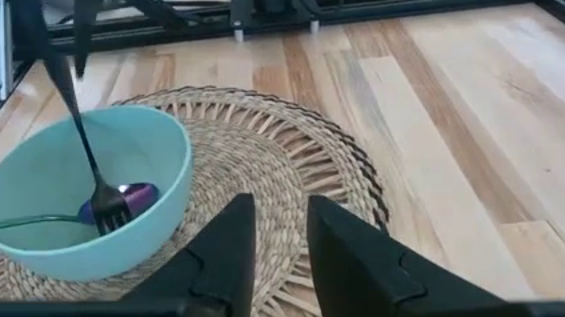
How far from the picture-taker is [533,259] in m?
0.309

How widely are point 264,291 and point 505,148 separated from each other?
24.9 centimetres

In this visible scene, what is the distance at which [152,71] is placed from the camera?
54.8cm

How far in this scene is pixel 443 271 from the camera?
0.071 m

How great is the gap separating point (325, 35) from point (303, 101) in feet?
0.549

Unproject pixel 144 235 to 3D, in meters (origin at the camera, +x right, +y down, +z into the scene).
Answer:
(-0.085, 0.047, 0.261)

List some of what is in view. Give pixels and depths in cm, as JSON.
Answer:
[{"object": "bowl", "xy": [67, 228], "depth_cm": 30.5}]

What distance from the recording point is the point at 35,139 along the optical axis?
321 mm

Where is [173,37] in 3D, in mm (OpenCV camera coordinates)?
(-159, -176, 611)

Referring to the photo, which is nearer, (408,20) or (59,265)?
(59,265)

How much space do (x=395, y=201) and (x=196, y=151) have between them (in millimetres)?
186

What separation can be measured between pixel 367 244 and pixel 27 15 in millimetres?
274

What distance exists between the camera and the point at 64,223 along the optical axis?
12.04 inches

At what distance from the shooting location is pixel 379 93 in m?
0.474

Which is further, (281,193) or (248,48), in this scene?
(248,48)

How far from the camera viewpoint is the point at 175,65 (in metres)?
0.556

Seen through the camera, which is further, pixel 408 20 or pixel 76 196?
pixel 408 20

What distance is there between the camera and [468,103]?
0.451m
